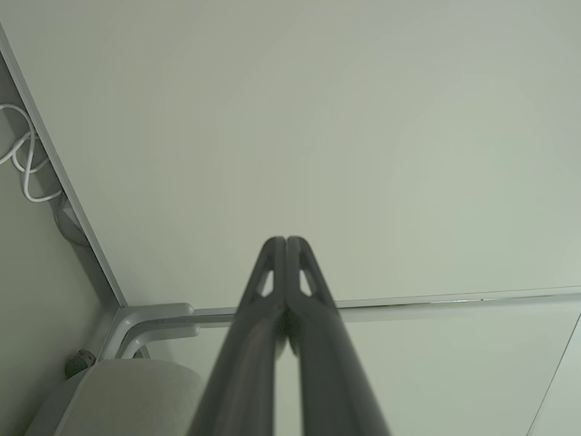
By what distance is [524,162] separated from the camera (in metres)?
0.695

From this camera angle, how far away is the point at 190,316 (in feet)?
3.103

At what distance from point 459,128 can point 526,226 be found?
288mm

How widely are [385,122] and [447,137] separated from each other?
0.394 feet

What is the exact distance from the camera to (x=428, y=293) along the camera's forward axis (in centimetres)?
88.7

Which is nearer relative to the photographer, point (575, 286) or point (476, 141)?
point (476, 141)

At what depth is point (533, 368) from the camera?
1008 millimetres

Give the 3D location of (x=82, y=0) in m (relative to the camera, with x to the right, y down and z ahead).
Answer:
(-0.321, -0.336, 0.562)

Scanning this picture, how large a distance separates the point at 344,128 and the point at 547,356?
87.0 cm

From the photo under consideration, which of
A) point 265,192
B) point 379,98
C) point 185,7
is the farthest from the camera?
point 265,192

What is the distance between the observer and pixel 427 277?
86.0 centimetres

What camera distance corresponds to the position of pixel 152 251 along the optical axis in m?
0.829

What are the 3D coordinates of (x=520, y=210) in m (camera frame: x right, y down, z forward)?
(0.478, -0.015, 0.753)

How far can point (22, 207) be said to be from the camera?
70.9 centimetres

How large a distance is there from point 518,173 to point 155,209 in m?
0.731

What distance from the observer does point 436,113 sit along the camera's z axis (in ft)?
2.132

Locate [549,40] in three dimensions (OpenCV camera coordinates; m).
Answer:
(0.421, -0.288, 0.581)

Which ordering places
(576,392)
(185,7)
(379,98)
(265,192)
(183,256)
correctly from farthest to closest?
1. (576,392)
2. (183,256)
3. (265,192)
4. (379,98)
5. (185,7)

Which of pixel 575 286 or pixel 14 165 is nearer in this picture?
pixel 14 165

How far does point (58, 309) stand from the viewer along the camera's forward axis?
78.3 centimetres

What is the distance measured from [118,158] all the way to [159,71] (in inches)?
7.64

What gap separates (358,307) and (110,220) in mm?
610

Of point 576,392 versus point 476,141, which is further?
point 576,392
